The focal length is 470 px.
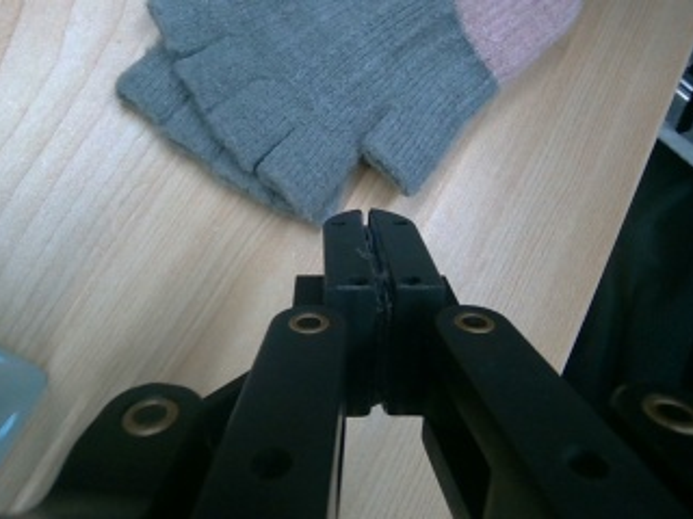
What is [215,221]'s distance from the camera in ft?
0.56

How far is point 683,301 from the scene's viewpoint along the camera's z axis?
0.764 feet

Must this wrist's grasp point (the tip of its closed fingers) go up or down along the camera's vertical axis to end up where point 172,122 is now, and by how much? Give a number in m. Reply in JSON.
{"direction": "up", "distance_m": 0.045}

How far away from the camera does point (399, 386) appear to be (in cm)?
9.1

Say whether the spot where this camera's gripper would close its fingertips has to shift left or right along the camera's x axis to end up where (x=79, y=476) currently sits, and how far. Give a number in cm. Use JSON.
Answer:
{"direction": "left", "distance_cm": 3.1}

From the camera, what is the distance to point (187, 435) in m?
0.06

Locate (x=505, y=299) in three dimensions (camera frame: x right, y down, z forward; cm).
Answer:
(6.6, 1.7, 19.9)

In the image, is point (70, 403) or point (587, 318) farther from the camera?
point (587, 318)

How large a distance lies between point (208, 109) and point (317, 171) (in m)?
0.04

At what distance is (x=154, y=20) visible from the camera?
17.3 centimetres

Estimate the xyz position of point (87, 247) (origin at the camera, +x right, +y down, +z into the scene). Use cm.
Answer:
(-9.0, -0.4, 16.0)

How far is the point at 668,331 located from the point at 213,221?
0.22 meters

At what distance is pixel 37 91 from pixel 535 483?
0.630 ft

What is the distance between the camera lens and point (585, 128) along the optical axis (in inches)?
8.76

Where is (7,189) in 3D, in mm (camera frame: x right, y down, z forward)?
(-116, -24, 156)

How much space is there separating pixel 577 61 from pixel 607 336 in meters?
0.13

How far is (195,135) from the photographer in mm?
168

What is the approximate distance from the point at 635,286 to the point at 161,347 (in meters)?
0.22

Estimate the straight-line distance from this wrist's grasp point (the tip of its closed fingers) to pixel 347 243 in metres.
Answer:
0.003

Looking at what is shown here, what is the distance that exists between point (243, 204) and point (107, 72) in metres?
0.07

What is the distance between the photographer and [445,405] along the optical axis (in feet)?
0.26

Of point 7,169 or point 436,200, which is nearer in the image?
point 7,169

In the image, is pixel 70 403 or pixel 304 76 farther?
pixel 304 76

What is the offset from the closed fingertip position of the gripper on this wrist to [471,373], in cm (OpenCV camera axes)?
(1.6, 2.0, -4.2)

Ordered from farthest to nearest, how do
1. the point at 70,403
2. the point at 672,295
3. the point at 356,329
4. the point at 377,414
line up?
the point at 672,295
the point at 377,414
the point at 70,403
the point at 356,329

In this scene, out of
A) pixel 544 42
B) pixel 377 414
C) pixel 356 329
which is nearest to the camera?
pixel 356 329

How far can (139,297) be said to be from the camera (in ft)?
0.53
